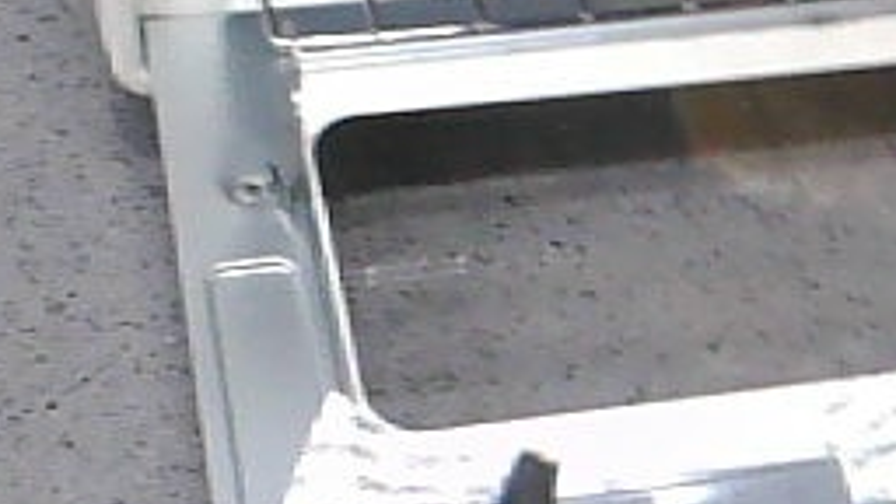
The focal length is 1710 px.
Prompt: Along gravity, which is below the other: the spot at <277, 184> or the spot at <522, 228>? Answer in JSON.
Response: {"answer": "spot at <522, 228>"}

